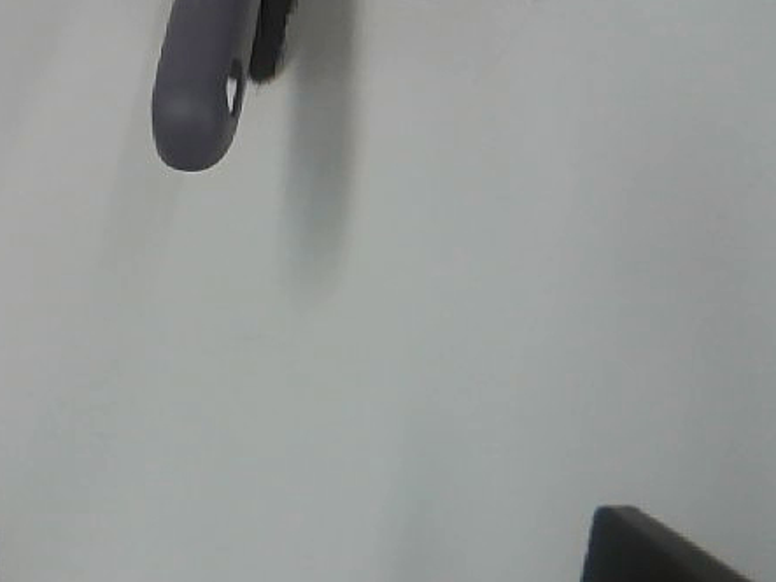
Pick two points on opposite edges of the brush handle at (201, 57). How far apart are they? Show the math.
Physical size: about 3.0 cm
Edge pixels: (161, 50), (247, 65)
Apparent size = sqrt((247 - 161)^2 + (65 - 50)^2) = 87 px
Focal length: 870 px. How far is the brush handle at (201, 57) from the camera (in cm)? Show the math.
Distance from the camera = focal length * physical size / apparent size = 870 * 3.0 / 87 = 30.0 cm
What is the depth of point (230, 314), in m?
0.409
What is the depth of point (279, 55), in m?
0.456
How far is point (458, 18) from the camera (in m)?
0.463
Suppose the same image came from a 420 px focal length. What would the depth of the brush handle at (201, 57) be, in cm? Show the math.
Distance from the camera = focal length * physical size / apparent size = 420 * 3.0 / 87 = 14.5 cm
